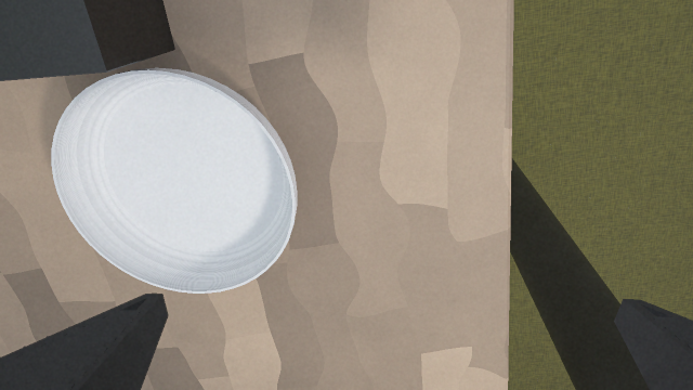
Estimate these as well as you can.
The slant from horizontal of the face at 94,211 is 70 degrees.
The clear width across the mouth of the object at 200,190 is 0.11 meters.
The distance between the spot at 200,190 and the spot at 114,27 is 0.09 meters.
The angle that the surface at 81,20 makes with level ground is 0 degrees.
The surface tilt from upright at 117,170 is 90 degrees.
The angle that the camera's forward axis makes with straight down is 27 degrees.
